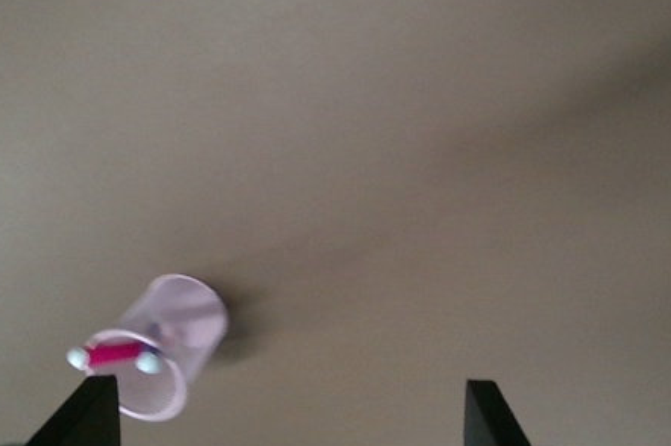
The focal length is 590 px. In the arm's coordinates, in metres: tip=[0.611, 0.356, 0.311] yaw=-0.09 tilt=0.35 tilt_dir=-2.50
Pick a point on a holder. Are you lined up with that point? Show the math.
Holder: pixel (167, 345)
Where the gripper would land: (424, 119)
Error right in the image ≈ -0.197 m
Error up in the image ≈ -0.184 m
Image right, in the arm's axes = (cos(yaw), sin(yaw)) = (cos(-0.09), sin(-0.09)) = (0.996, -0.090)
Image up, in the arm's axes = (-sin(yaw), cos(yaw)) = (0.090, 0.996)
Move = error right × image right + error up × image up = -0.197 × (0.996, -0.090) + (-0.184) × (0.090, 0.996) = (-0.213, -0.166) m
Goal = tip + move = (0.611, 0.356) + (-0.213, -0.166) = (0.398, 0.190) m
Length of the move = √((-0.213)² + (-0.166)²) = 0.270 m
Lined up (within 0.02 m)? 0.270 ≥ 0.02, so no
